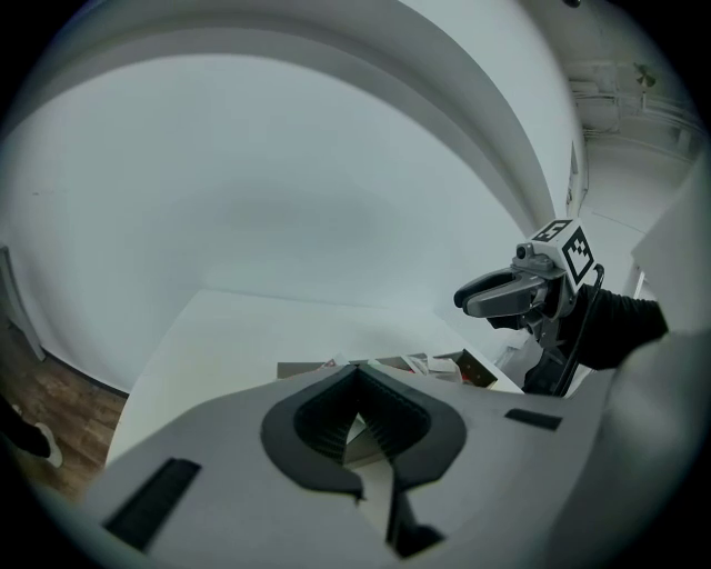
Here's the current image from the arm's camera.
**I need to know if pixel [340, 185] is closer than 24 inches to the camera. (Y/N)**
Y.

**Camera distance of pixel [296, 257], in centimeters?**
40.2 centimeters.

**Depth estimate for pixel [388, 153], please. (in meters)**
0.365 meters.

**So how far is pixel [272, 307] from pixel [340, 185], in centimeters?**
33.5 centimeters.

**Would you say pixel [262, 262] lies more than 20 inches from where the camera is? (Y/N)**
N.

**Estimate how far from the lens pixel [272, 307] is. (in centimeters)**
37.9 centimeters.

